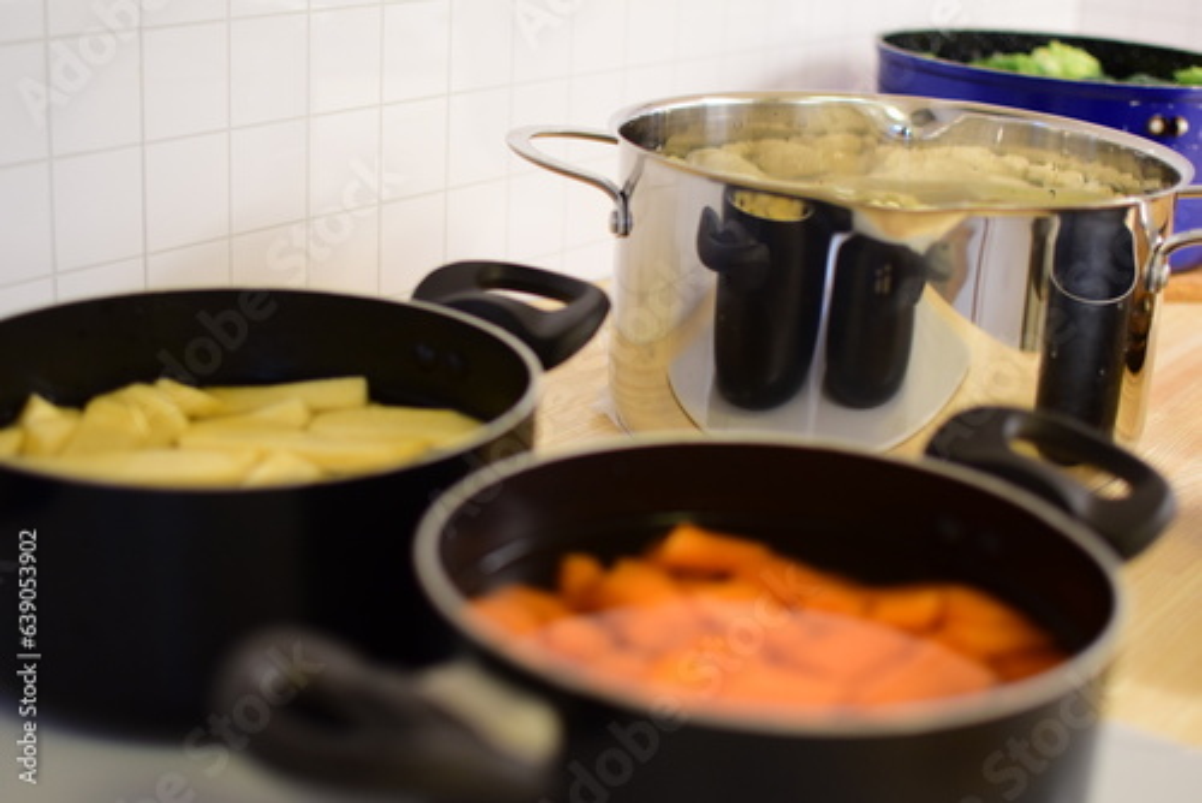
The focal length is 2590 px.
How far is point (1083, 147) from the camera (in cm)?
115.8
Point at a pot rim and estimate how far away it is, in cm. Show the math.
Pixel: (756, 722)
Edge pixels: (414, 549), (1116, 645)
Size in pixels = sqrt((1116 - 414)^2 + (645 - 549)^2) = 709 px
Real size: about 17.9 cm
Depth = focal length * real size / size in pixels = 2590 * 17.9 / 709 = 65.4 cm
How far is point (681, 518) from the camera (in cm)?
76.7
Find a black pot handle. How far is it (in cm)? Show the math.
Pixel: (1051, 482)
Edge pixels: (950, 419), (1171, 518)
Size in pixels = sqrt((1171 - 950)^2 + (518 - 419)^2) = 242 px
Real size: about 7.6 cm
Depth = focal length * real size / size in pixels = 2590 * 7.6 / 242 = 81.3 cm
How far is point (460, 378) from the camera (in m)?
0.885
